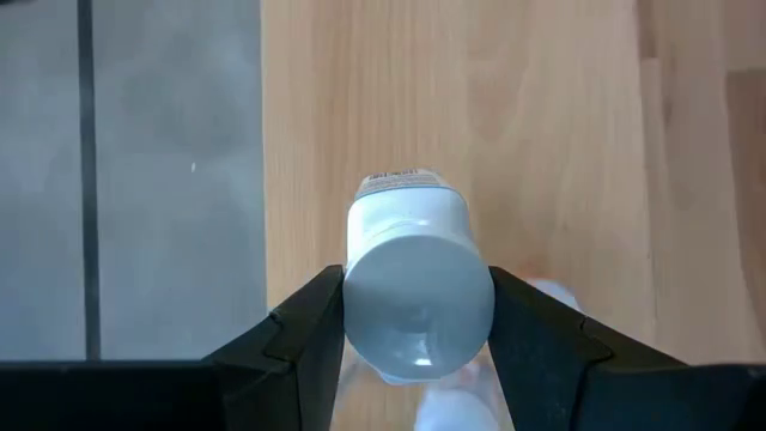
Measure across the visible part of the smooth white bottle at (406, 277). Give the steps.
True size ≈ 3.5 cm
Opposite edges: (345, 277), (490, 277)
Apparent size = 490 - 345 = 145 px
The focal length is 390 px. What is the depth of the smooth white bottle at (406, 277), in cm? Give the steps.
Distance = focal length × true size / apparent size = 390 × 3.5 / 145 = 9.4 cm
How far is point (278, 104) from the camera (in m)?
0.221
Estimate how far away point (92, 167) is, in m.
1.195
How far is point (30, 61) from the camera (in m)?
1.275
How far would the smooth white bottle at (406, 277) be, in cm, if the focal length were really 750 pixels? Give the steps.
Distance = focal length × true size / apparent size = 750 × 3.5 / 145 = 18.1 cm
